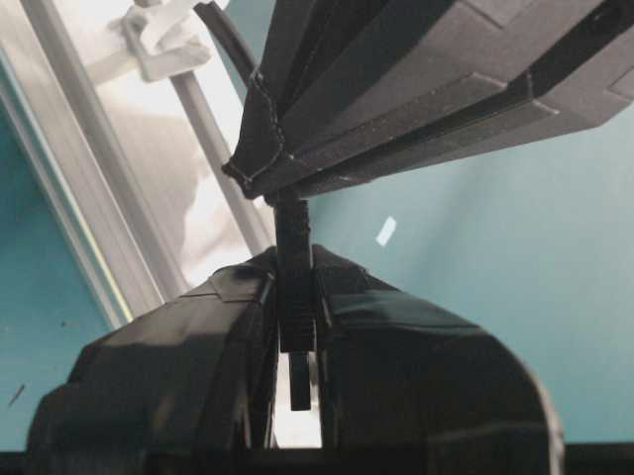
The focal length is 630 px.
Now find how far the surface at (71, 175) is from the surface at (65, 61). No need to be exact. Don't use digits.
Three centimetres

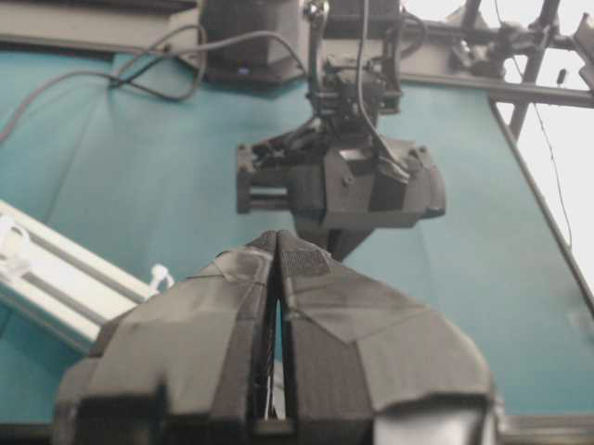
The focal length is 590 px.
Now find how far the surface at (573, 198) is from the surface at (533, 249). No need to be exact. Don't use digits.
Eleven centimetres

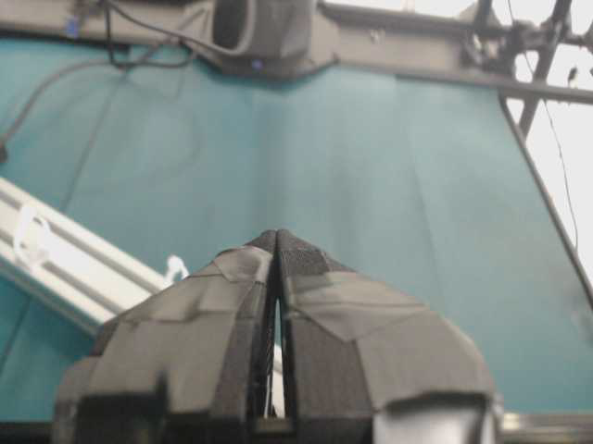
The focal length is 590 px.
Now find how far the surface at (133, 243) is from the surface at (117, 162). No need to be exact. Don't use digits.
Eleven centimetres

